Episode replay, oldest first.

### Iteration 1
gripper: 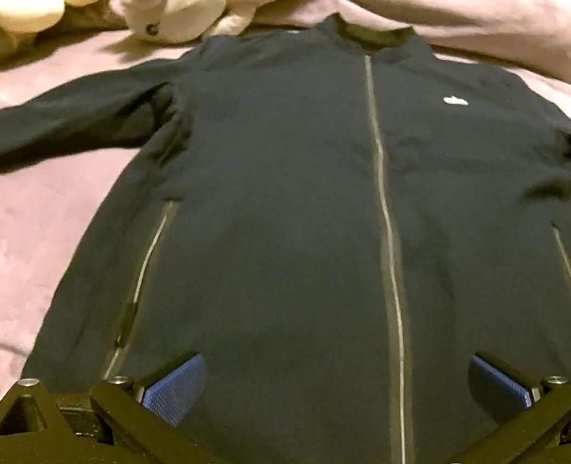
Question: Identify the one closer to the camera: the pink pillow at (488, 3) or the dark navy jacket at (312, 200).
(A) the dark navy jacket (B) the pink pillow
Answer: (A) the dark navy jacket

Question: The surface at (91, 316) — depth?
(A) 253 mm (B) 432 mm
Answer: (A) 253 mm


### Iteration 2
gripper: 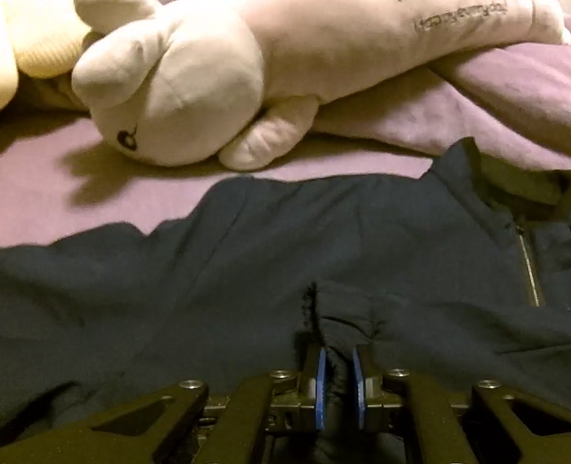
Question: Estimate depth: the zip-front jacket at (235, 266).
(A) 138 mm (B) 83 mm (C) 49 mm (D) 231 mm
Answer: (D) 231 mm


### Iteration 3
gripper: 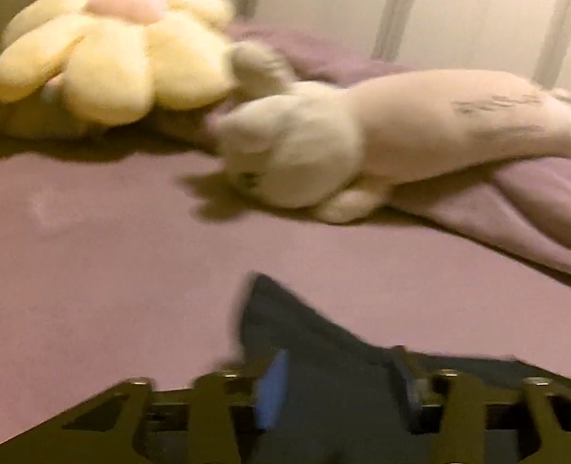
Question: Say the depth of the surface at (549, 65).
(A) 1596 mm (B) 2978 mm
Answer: (A) 1596 mm


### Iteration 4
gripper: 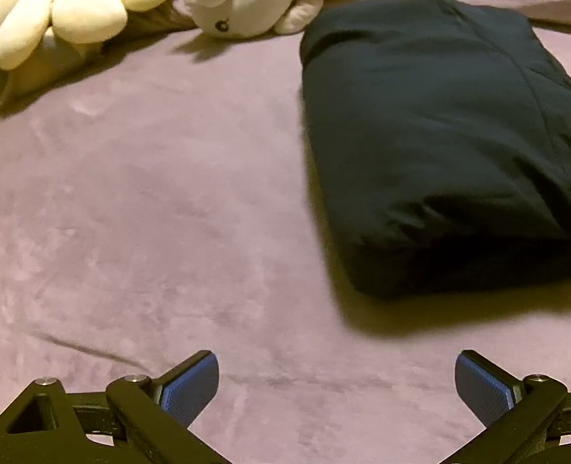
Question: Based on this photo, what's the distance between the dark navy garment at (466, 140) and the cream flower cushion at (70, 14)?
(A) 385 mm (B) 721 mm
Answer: (B) 721 mm

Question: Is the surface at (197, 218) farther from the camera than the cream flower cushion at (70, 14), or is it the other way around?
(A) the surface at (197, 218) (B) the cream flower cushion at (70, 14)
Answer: (B) the cream flower cushion at (70, 14)

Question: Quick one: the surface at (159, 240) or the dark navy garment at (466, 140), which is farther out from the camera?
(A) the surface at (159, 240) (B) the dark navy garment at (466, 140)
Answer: (A) the surface at (159, 240)

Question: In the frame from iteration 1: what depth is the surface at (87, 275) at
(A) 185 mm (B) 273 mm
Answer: (B) 273 mm

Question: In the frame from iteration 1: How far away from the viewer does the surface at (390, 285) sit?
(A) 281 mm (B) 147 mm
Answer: (A) 281 mm

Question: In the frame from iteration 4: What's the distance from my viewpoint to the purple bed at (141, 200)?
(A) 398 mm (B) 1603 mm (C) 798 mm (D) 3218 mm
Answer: (A) 398 mm

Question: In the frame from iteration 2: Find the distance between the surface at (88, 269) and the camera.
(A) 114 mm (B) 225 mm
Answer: (B) 225 mm

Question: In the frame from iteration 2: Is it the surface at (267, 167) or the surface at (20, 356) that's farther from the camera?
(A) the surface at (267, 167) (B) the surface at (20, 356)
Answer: (A) the surface at (267, 167)

